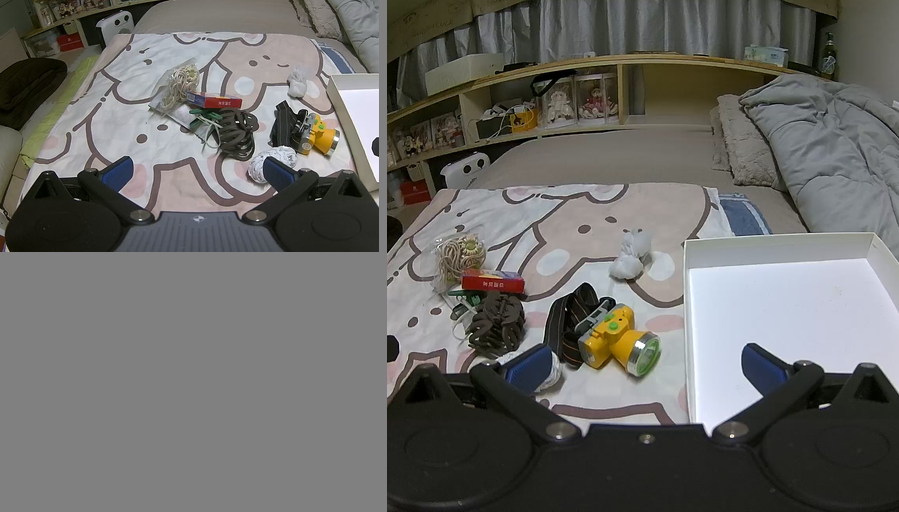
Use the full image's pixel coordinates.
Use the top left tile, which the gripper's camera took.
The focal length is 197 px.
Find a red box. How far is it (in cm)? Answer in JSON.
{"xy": [214, 101], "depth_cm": 32.8}
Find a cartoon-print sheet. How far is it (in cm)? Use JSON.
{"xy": [98, 110], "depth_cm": 38.8}
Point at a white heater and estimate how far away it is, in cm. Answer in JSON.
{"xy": [115, 27], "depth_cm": 95.7}
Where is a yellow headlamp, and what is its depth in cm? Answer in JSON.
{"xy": [319, 137], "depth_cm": 29.5}
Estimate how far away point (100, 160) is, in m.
0.298
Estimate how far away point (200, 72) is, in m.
0.474
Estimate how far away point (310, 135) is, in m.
0.289
